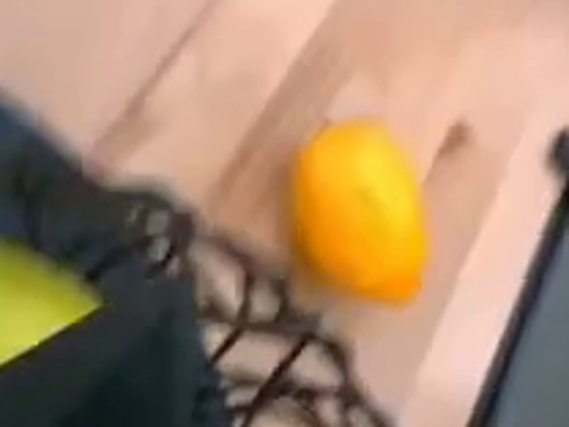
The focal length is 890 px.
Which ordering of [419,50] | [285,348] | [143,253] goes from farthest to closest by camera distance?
[419,50], [285,348], [143,253]

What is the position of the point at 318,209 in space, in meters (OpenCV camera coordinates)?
(0.014, -0.002, 0.354)

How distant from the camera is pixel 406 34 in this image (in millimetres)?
442

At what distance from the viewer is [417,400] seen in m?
0.419

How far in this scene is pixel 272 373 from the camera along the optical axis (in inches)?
10.61

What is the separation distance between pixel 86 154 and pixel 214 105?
0.202 ft

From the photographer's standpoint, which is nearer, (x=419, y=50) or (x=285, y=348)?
(x=285, y=348)

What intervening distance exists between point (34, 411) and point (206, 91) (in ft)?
0.975

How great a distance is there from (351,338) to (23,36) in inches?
7.38

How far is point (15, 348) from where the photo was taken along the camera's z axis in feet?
0.661

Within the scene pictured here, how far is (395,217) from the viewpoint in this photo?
353 millimetres

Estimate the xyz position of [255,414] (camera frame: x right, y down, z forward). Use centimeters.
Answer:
(-0.8, 6.1, 27.4)

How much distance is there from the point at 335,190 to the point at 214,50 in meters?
0.078

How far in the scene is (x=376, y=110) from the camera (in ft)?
1.385

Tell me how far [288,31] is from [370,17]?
0.175 ft

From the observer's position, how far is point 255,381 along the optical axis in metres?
0.272

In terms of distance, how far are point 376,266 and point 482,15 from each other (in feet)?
0.647

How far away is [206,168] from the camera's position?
0.360 m

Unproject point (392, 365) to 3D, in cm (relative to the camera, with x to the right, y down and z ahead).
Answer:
(5.1, 7.0, 41.2)

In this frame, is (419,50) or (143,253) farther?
(419,50)

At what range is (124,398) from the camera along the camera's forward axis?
0.086 metres

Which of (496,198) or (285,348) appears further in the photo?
(496,198)

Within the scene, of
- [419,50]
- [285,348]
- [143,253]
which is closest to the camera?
[143,253]
